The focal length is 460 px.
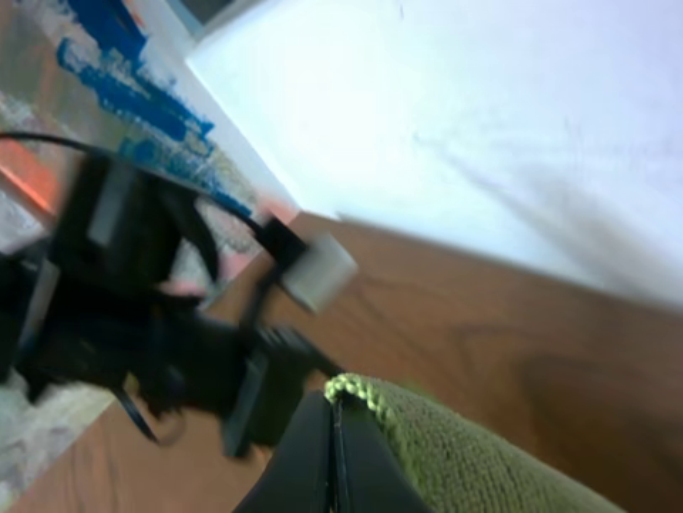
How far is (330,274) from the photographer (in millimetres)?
264

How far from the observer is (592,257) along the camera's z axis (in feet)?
1.49

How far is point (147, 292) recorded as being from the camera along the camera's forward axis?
0.811ft

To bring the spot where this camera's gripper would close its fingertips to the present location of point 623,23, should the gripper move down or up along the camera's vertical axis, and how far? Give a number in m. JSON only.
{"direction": "up", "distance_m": 0.177}

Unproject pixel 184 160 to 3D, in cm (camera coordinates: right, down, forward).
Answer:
(-35.7, -21.8, 103.4)

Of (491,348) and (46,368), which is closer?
(46,368)

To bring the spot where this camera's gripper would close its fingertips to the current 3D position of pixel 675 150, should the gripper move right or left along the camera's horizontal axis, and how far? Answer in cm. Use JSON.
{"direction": "right", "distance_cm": 23.1}

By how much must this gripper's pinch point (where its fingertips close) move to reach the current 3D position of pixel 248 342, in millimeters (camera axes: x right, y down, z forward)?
(-50, 15, 167)

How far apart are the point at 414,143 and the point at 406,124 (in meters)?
0.03

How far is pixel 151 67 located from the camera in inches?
38.42

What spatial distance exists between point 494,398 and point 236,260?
2.697ft

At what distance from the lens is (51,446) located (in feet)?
3.46

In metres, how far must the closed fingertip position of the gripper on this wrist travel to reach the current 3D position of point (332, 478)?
0.03

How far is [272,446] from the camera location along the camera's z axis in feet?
0.85

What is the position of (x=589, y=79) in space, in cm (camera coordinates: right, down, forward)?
(17.5, -12.5, 32.8)

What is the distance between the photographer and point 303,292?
0.26 m

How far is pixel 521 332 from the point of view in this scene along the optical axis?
468 millimetres

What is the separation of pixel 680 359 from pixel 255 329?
0.34 metres

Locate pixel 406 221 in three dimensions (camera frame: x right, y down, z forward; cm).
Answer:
(9.8, -5.3, 71.2)

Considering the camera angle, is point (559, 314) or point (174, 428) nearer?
point (559, 314)

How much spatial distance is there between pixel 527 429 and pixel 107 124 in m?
0.97

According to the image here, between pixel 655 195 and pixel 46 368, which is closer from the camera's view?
pixel 46 368

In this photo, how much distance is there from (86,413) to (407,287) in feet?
2.92

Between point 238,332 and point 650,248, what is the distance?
13.75 inches

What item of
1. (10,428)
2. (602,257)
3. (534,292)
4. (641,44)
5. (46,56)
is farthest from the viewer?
(10,428)

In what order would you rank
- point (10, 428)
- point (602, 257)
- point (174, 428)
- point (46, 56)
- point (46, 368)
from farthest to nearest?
point (10, 428) > point (46, 56) > point (174, 428) > point (602, 257) > point (46, 368)

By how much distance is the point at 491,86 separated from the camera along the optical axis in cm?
39.9
